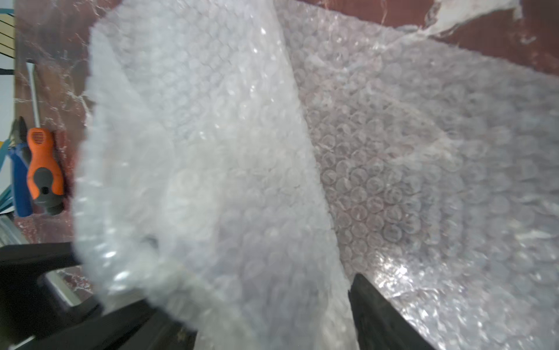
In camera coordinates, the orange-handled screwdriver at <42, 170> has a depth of 25.8 cm.
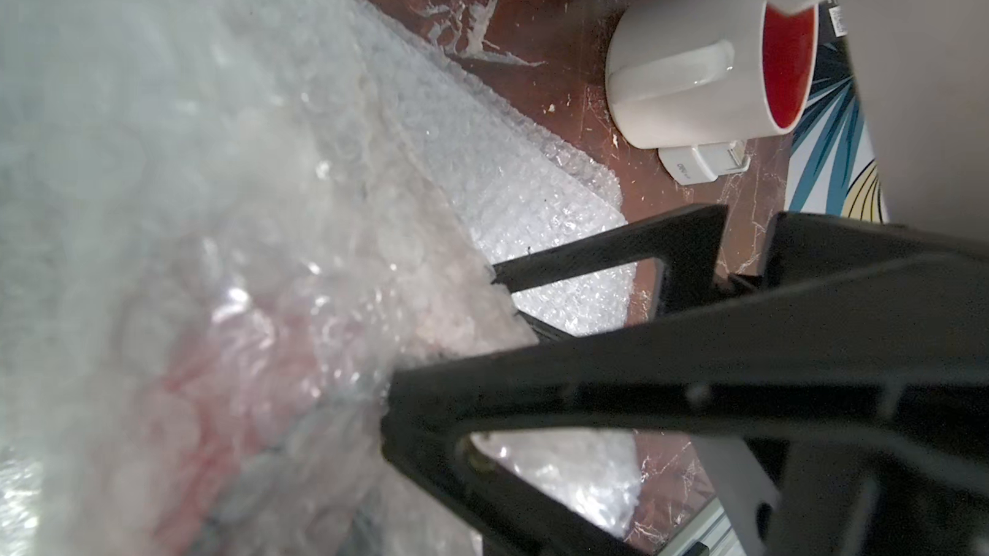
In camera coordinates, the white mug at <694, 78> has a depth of 19.1 cm.
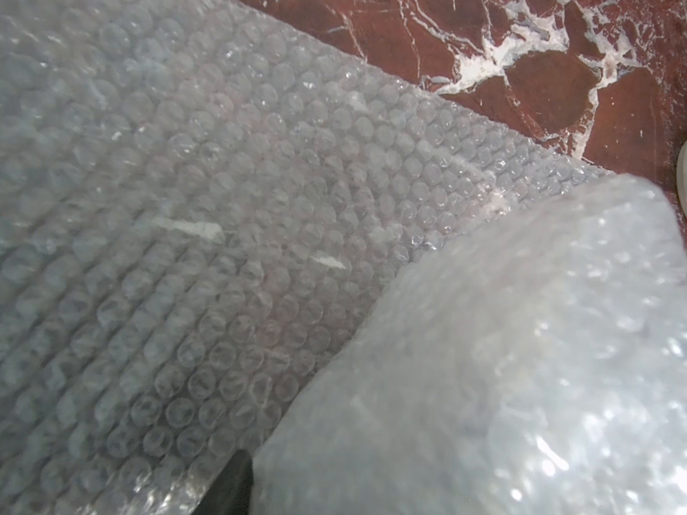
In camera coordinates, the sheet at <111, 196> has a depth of 11.6 cm.
